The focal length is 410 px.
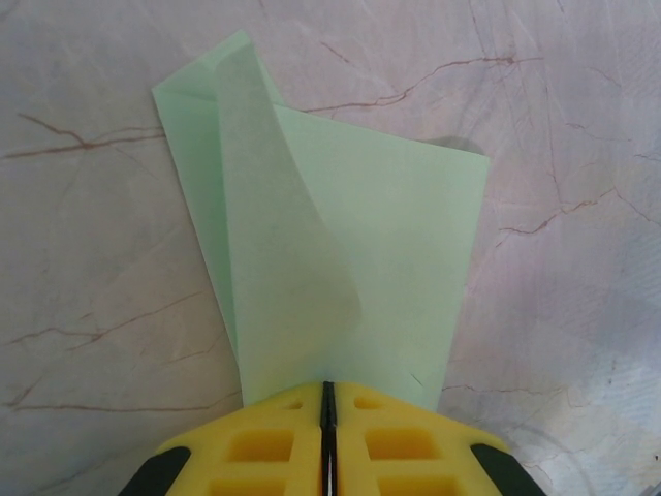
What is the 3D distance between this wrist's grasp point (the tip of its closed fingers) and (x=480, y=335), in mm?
58

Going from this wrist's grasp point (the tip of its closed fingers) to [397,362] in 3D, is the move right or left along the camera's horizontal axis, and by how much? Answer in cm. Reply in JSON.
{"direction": "right", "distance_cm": 1.8}

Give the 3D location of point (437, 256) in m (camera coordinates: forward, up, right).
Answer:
(0.102, -0.002, 0.028)

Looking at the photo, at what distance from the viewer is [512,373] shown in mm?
143

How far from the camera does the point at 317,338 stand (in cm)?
8.7

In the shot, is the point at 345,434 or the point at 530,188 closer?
the point at 345,434

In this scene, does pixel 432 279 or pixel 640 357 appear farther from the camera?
pixel 640 357

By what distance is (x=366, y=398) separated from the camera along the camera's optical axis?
3.16 inches

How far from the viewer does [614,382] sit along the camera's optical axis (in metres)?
0.208

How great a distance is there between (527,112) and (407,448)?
0.298 ft

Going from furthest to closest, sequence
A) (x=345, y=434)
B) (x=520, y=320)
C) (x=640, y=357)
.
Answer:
(x=640, y=357) > (x=520, y=320) > (x=345, y=434)

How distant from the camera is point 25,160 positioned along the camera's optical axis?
5.3 cm

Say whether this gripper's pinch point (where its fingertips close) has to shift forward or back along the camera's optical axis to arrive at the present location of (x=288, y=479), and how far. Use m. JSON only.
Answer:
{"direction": "back", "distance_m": 0.037}

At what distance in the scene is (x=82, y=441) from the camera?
66 millimetres

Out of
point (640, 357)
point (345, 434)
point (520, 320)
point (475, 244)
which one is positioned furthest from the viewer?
point (640, 357)

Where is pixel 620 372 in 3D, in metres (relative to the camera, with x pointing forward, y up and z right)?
(0.209, -0.064, 0.154)

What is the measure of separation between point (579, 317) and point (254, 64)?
0.161 metres

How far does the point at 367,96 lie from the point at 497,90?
41mm

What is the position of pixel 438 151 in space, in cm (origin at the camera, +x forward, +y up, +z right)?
(9.3, 2.3, 2.6)

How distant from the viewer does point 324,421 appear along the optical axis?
75 mm

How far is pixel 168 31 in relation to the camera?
5.8cm

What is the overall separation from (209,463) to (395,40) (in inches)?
3.21

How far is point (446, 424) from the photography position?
69 mm

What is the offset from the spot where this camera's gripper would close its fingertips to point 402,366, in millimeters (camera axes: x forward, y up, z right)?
(13, 5, 19)

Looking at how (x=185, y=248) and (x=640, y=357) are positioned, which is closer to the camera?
(x=185, y=248)

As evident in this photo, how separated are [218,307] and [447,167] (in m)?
0.061
